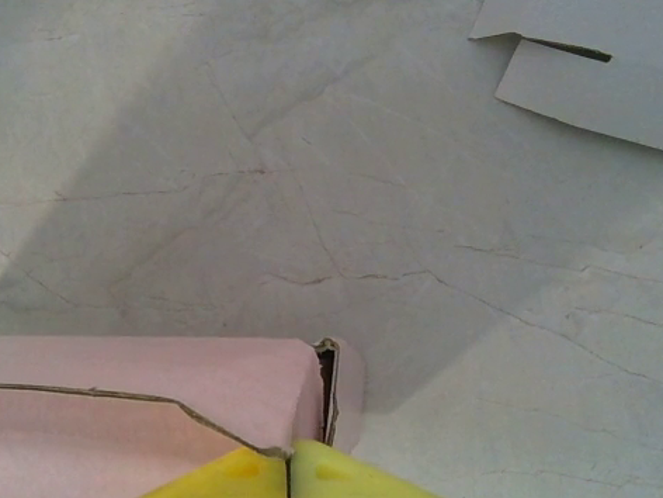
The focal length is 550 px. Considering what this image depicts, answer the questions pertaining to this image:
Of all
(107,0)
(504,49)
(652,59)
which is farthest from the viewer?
(107,0)

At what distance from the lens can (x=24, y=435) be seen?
10.5 cm

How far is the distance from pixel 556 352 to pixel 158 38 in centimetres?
22.2

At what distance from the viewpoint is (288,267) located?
238 mm

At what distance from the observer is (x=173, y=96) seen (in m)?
0.251

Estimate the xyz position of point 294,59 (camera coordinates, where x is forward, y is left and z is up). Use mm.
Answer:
(247, 17, 84)

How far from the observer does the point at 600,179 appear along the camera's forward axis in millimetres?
230

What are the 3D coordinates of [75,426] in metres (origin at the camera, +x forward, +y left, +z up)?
(0.104, 0.051, -0.035)

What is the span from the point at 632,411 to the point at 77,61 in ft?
0.934

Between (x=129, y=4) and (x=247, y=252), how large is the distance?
134 mm

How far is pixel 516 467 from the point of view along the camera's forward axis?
222 millimetres

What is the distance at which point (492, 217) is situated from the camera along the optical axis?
23.2 cm

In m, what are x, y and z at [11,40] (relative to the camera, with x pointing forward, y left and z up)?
(0.262, 0.159, 0.104)

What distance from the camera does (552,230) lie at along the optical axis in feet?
0.753

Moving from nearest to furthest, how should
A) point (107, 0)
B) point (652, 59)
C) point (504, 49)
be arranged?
point (652, 59) → point (504, 49) → point (107, 0)

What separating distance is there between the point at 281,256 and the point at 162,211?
59 mm

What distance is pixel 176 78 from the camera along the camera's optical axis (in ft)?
0.825

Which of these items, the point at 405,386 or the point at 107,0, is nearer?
the point at 405,386

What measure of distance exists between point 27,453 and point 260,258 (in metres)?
0.142

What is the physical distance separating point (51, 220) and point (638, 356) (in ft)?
0.846

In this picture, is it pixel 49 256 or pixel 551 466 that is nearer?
pixel 551 466

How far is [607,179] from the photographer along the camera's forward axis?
230 millimetres
